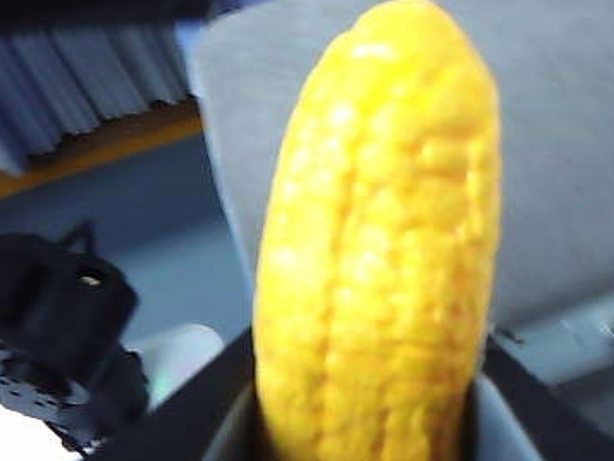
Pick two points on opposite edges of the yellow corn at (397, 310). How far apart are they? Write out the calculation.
True size: about 3.1 cm
Edges: (255, 294), (486, 320)
Size in pixels = sqrt((486 - 255)^2 + (320 - 294)^2) = 232 px
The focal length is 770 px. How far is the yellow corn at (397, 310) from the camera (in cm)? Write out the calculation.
Depth = focal length * true size / size in pixels = 770 * 3.1 / 232 = 10.3 cm
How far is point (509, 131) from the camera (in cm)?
62.2
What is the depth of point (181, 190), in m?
1.649
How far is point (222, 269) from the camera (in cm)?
150.1
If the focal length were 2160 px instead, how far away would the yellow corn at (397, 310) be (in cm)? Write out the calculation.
Depth = focal length * true size / size in pixels = 2160 * 3.1 / 232 = 28.9 cm
